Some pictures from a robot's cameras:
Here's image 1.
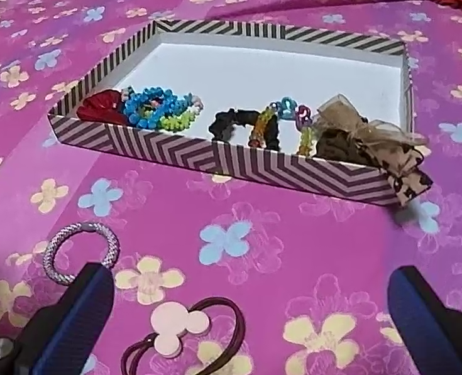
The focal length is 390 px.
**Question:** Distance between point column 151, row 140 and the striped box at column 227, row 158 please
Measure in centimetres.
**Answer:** 6.7 cm

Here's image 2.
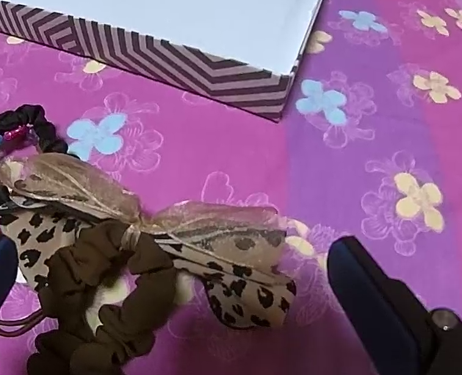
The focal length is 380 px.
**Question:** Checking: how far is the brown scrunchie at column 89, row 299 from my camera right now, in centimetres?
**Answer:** 15.2 cm

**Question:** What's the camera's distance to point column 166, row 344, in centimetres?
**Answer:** 15.2 cm

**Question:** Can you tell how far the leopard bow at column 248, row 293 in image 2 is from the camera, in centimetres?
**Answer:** 14.7 cm

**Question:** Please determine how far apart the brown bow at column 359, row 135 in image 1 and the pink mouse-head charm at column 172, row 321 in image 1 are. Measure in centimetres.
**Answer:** 17.9 cm

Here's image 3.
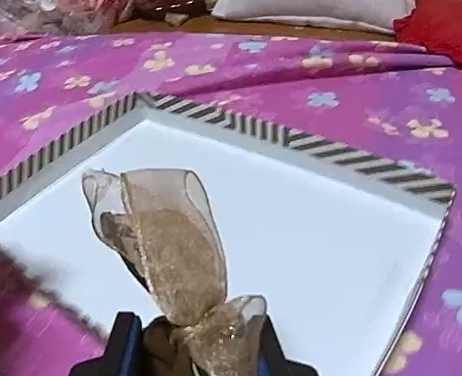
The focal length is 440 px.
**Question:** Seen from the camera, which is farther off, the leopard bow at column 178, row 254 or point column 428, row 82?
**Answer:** Point column 428, row 82

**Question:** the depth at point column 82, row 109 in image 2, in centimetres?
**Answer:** 21.5 cm

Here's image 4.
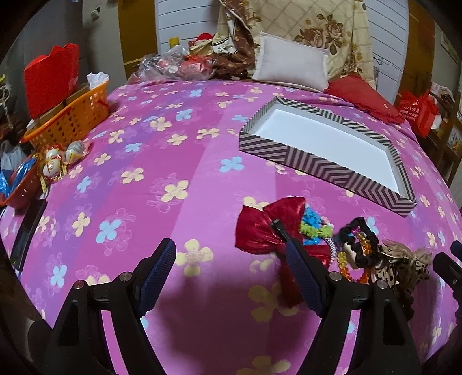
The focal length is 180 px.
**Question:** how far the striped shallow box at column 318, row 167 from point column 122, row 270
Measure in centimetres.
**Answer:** 28.4 cm

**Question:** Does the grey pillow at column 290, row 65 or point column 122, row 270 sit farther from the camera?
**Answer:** The grey pillow at column 290, row 65

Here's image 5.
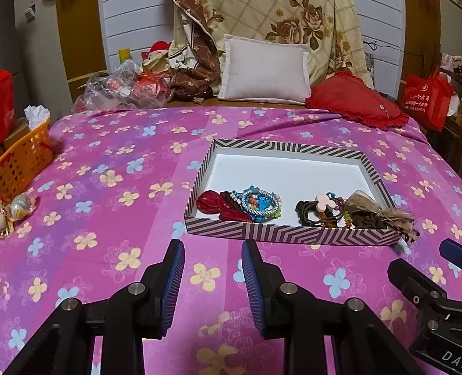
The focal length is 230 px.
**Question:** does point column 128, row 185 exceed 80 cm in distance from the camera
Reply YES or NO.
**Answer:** NO

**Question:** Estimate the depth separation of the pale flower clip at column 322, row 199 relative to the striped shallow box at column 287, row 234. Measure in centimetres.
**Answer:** 4.7 cm

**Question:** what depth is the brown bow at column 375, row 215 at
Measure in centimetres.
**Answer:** 28.3 cm

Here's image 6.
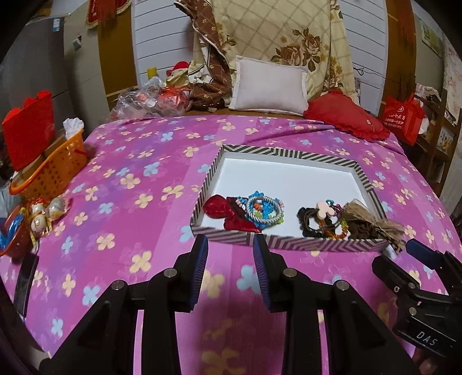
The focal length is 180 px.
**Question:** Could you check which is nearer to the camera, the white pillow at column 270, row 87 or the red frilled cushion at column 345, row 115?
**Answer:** The red frilled cushion

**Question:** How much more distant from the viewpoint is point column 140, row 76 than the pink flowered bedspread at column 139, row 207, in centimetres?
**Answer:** 62.5 cm

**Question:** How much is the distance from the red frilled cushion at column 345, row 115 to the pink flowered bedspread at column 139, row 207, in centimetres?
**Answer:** 80.2 cm

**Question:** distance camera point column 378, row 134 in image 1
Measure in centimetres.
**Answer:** 24.7 cm

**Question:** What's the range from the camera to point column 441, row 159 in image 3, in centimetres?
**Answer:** 38.1 cm

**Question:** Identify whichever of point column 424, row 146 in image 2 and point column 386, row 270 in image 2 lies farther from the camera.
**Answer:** Point column 424, row 146 in image 2

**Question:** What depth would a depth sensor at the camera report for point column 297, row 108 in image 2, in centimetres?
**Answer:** 23.0 cm

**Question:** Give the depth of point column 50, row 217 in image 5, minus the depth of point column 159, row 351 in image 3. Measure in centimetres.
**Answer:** 21.0 cm

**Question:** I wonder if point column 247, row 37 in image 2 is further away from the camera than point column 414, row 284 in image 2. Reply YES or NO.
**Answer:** YES

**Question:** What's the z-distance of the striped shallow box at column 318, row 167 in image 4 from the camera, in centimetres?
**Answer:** 23.4 cm

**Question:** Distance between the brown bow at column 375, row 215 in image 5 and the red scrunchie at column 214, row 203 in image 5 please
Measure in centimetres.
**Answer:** 24.6 cm

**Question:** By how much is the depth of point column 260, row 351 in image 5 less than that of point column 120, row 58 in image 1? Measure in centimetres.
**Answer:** 24.6 cm

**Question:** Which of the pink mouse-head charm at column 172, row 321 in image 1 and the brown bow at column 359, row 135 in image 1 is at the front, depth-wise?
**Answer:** The pink mouse-head charm

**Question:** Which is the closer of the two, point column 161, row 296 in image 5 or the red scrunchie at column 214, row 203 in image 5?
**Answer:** Point column 161, row 296 in image 5

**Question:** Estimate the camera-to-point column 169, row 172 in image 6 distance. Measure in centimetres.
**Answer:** 37.6 cm

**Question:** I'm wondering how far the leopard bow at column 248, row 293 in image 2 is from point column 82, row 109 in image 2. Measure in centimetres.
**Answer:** 15.0 cm

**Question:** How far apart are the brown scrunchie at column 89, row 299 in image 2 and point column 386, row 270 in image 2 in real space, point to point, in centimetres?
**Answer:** 14.4 cm

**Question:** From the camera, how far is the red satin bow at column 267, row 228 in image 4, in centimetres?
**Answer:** 15.8 cm

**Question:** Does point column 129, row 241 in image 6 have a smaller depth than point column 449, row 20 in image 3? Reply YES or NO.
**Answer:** YES

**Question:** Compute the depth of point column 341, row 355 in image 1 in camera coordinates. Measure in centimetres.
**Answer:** 19.9 cm

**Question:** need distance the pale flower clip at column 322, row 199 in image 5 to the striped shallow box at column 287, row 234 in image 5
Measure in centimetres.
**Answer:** 9.2 cm

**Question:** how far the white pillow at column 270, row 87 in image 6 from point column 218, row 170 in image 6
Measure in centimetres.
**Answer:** 67.8 cm

